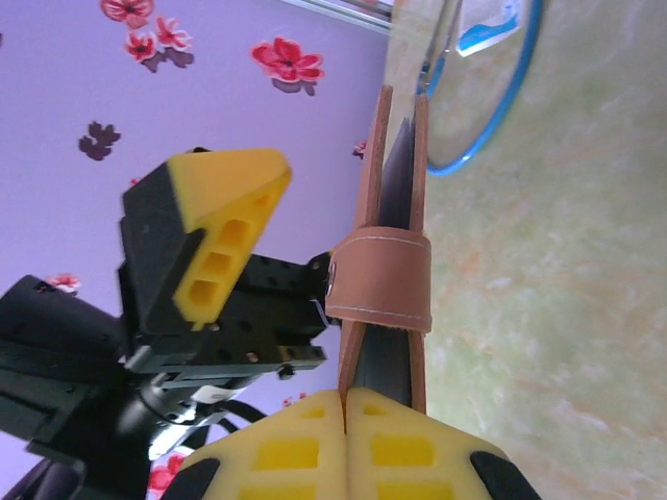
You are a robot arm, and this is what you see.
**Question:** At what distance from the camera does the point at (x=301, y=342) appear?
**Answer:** Around 22.3 centimeters

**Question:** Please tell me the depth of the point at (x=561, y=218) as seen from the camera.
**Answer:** Around 29.1 centimeters

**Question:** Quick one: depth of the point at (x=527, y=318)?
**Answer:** Around 30.8 centimeters

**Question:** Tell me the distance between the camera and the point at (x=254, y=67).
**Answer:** Around 64.0 centimeters

